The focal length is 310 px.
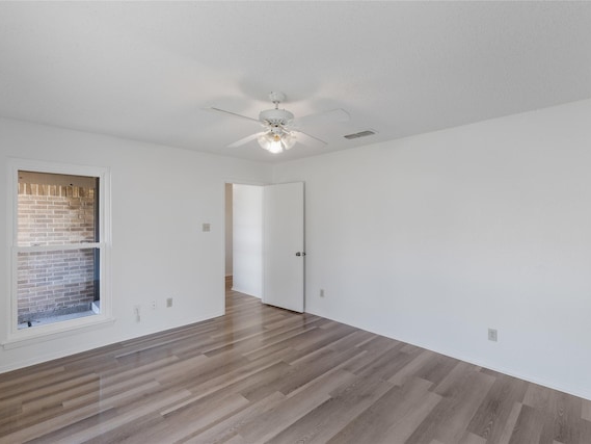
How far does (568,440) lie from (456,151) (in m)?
2.57

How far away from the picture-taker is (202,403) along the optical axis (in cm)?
250

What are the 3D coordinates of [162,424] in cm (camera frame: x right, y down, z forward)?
(-98, 149, 224)

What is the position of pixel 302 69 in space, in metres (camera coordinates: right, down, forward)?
(0.05, -1.01, 2.04)

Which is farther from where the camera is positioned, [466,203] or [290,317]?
[290,317]

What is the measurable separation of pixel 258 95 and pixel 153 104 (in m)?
0.97

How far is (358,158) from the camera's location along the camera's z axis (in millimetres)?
4278

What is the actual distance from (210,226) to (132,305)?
146 cm

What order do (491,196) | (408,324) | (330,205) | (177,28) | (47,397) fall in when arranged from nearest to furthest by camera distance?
(177,28)
(47,397)
(491,196)
(408,324)
(330,205)

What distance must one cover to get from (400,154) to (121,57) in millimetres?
3095

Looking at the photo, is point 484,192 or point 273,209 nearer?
point 484,192

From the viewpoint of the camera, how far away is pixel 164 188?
4.11 meters

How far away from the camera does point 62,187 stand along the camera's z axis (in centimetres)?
345

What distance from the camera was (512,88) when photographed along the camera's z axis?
7.95ft

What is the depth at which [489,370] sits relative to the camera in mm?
3125

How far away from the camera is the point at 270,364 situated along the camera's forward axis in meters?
3.21

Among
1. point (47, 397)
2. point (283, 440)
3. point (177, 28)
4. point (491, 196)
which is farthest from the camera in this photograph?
point (491, 196)

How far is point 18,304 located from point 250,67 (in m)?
3.39

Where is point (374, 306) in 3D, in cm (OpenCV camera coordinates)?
(104, 112, 412)

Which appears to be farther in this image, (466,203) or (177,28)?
(466,203)

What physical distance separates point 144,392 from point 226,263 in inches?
194

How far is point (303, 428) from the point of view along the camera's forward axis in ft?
7.36

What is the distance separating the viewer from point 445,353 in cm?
348
